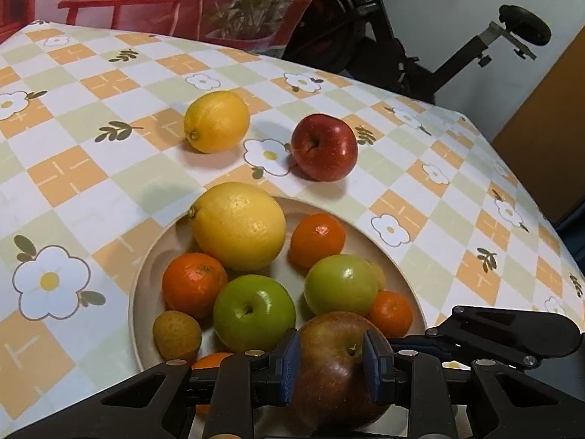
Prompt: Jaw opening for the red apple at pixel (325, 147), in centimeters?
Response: 6.2 cm

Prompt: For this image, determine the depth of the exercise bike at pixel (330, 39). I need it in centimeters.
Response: 126.9 cm

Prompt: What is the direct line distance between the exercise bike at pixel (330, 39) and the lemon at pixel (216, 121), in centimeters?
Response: 126.1 cm

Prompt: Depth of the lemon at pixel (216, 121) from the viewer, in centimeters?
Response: 27.0 cm

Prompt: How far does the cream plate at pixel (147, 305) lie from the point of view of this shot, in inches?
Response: 7.0 in

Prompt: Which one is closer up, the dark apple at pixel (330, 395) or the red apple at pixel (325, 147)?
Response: the dark apple

